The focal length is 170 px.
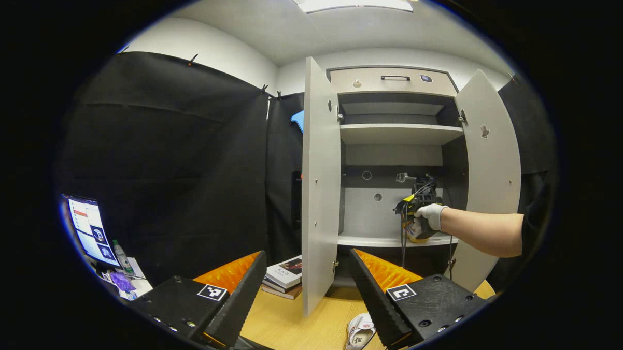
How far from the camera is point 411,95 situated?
46.6cm

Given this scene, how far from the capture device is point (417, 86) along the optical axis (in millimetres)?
431

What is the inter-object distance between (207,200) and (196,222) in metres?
0.136

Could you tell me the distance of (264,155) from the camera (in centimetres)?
103.3

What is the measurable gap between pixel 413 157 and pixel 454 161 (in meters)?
0.215

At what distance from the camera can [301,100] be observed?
107.0cm

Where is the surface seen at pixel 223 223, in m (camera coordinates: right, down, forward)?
(-0.467, 0.290, 0.755)

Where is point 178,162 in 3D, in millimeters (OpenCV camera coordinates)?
(-603, -71, 573)

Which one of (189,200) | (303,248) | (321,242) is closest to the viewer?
(303,248)

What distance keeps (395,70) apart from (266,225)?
1.173 m

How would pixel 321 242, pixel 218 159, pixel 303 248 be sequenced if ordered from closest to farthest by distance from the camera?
1. pixel 303 248
2. pixel 321 242
3. pixel 218 159

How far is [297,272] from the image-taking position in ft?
1.932

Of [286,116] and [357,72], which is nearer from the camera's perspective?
[357,72]

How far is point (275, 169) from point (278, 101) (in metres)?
0.594

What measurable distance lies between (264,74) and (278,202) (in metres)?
1.509

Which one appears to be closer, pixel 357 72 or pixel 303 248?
pixel 303 248

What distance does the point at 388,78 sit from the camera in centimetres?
47.0

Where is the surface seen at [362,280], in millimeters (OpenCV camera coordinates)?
(39, 92, 99)

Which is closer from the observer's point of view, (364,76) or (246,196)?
(364,76)

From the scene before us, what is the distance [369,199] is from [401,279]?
68.7cm

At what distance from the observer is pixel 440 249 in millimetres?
458

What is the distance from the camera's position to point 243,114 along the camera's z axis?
2.924 feet

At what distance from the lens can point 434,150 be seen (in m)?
0.629
